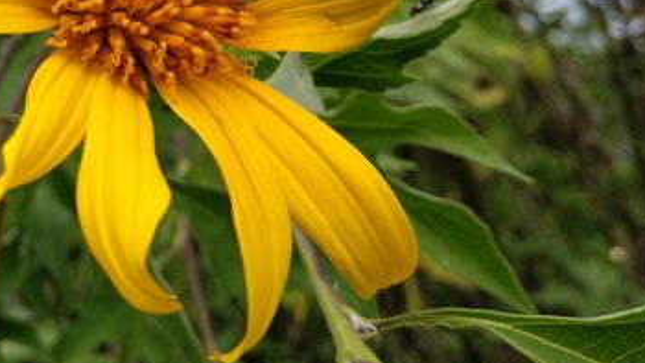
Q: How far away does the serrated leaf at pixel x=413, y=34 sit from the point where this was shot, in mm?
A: 172mm.
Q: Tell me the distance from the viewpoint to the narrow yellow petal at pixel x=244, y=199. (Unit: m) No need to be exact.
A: 0.16m.
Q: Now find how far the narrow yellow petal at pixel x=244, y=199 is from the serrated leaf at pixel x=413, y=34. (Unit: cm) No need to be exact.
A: 3cm.
